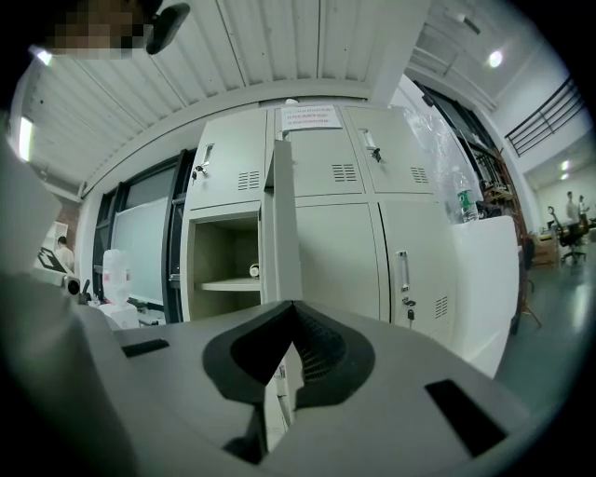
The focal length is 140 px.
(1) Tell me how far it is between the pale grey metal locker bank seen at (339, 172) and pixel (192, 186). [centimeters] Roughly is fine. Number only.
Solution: 49
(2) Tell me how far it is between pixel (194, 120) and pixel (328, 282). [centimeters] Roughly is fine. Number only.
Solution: 193
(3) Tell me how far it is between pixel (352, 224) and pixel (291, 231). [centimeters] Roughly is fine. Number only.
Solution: 28
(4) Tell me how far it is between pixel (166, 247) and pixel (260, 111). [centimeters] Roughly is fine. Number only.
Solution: 144
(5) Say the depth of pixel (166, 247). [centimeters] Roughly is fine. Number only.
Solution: 109
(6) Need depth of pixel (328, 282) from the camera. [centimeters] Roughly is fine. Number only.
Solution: 34
